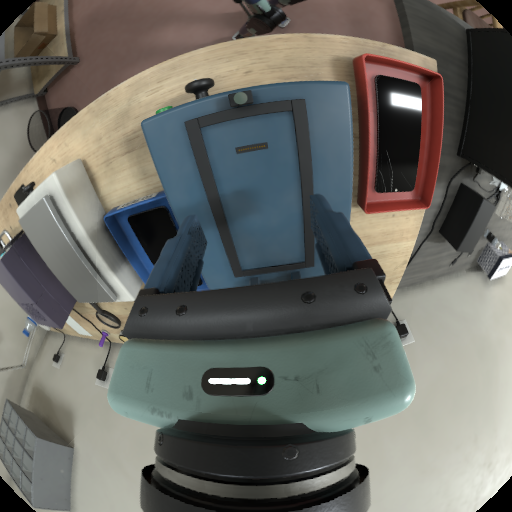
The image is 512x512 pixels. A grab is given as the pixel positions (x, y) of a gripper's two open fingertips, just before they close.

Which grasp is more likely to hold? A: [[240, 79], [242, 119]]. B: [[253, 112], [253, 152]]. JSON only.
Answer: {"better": "A", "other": "misses"}

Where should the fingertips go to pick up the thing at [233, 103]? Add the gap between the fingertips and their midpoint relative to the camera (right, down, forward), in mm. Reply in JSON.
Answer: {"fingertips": [[239, 81], [243, 118]], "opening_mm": 33, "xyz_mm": [-12, -124, 128]}

